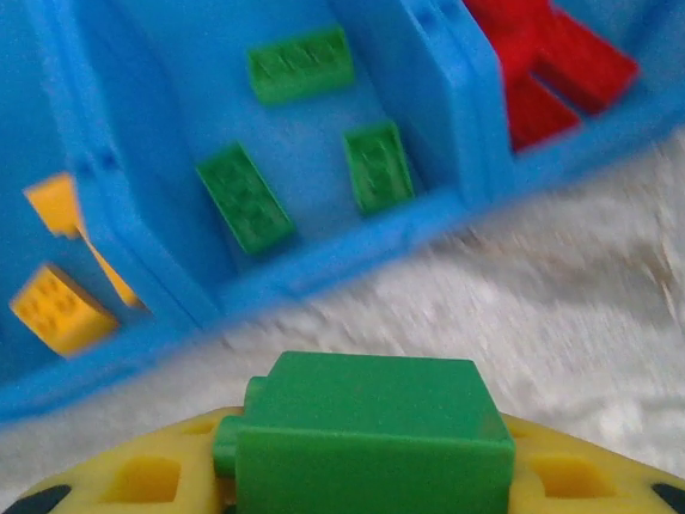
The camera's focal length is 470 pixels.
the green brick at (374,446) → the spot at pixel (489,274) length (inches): 8.9
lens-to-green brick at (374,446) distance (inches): 2.4
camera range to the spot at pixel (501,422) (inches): 2.6
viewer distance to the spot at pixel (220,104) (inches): 12.6
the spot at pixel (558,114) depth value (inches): 10.3
